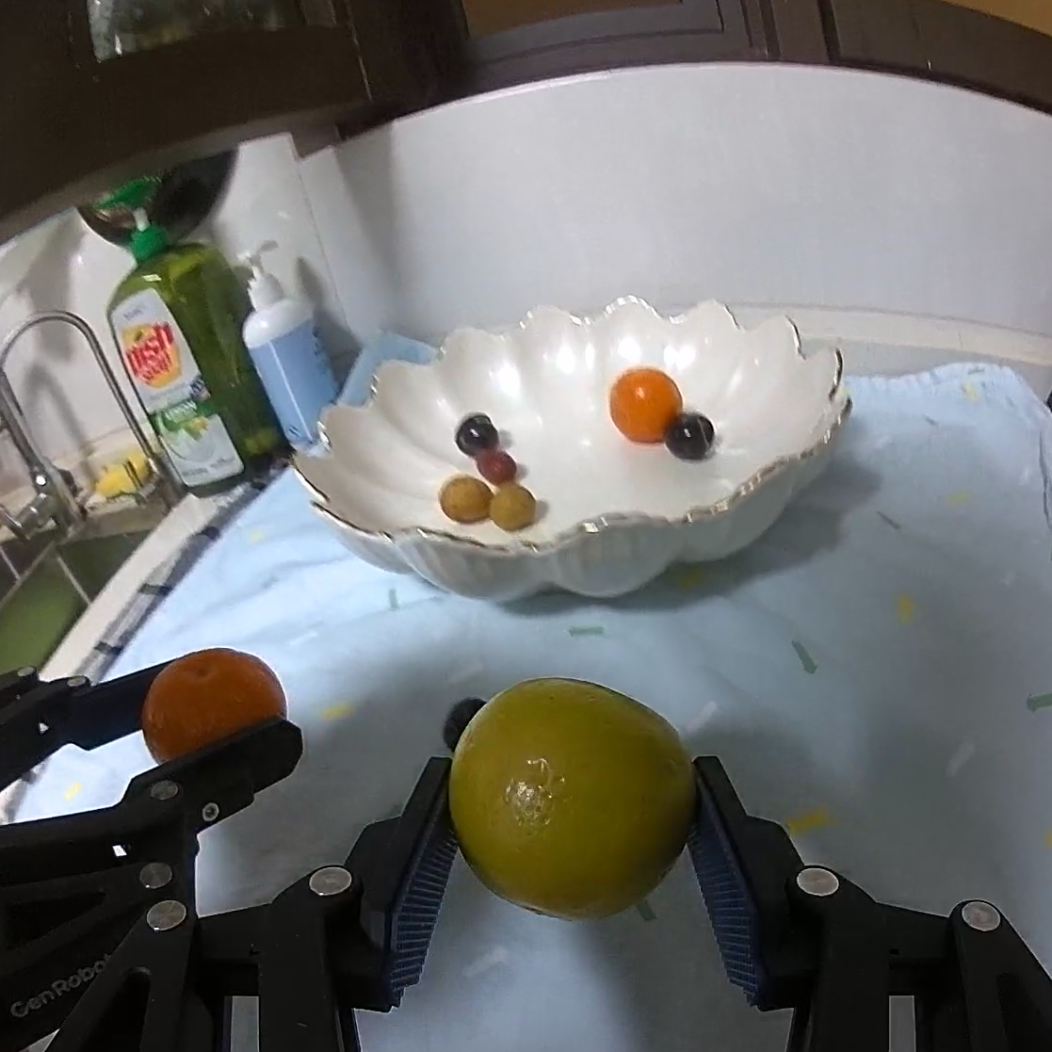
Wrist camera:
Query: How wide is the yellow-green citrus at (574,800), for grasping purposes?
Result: approx. 4.4 cm
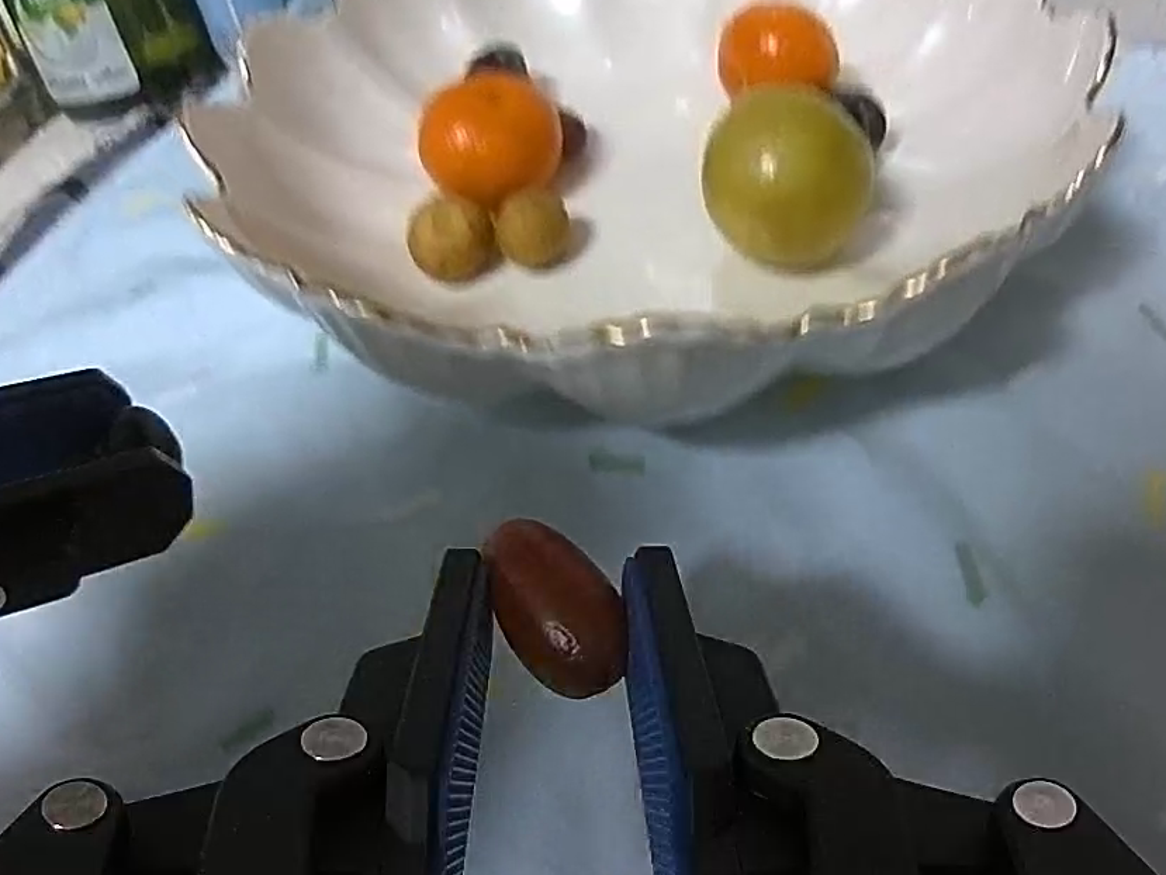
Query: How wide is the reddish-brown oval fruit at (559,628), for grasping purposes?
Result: approx. 1.7 cm
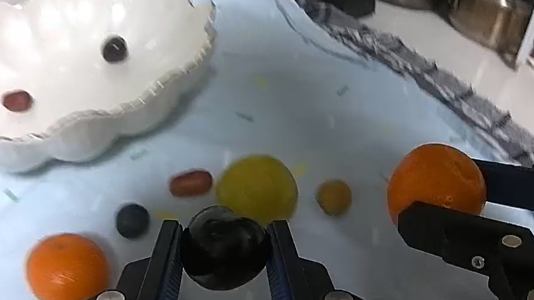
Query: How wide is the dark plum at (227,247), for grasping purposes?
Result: approx. 2.8 cm
